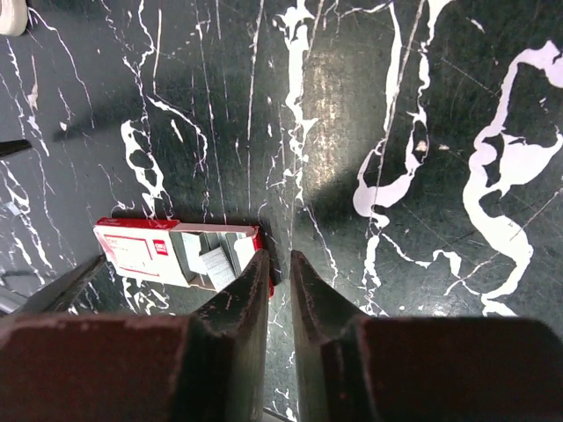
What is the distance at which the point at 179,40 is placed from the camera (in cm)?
14.3

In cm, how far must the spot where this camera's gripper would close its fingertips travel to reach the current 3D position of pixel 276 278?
3.5

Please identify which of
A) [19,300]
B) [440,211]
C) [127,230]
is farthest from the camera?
[19,300]

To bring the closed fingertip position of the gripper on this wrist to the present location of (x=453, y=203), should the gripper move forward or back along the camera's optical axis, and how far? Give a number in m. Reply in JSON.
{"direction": "back", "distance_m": 0.026}

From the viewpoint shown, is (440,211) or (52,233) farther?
(52,233)

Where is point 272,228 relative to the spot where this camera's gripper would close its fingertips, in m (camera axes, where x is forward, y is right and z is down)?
(0.018, -0.004, -0.013)

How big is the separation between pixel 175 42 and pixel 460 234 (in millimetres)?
139

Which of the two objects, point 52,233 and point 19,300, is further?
point 19,300

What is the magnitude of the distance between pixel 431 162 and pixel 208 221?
116mm

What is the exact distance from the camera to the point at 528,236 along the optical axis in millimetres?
116

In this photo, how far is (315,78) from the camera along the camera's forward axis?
12.5 cm

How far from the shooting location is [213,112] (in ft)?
0.500

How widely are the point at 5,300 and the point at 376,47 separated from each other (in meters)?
0.501

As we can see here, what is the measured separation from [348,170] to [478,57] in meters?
0.056

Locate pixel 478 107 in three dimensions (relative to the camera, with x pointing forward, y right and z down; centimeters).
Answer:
(10.6, 6.0, -3.3)

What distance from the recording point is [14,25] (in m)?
0.178

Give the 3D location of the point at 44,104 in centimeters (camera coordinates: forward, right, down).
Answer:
(20.5, -14.5, -6.7)

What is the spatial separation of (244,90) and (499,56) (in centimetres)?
8.9

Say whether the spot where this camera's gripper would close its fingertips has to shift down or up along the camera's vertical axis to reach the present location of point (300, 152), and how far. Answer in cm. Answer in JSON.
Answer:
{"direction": "up", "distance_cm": 4.5}

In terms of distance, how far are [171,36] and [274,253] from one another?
0.108 m

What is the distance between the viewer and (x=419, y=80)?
111mm

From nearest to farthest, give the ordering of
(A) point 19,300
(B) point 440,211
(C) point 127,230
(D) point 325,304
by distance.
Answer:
1. (D) point 325,304
2. (B) point 440,211
3. (C) point 127,230
4. (A) point 19,300

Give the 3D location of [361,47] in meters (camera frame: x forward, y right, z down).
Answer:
(0.114, 0.026, -0.056)

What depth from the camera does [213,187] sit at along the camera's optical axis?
0.173 meters

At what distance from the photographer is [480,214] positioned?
12.1 centimetres

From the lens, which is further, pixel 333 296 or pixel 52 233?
pixel 52 233

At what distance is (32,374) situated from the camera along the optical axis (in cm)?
3.0
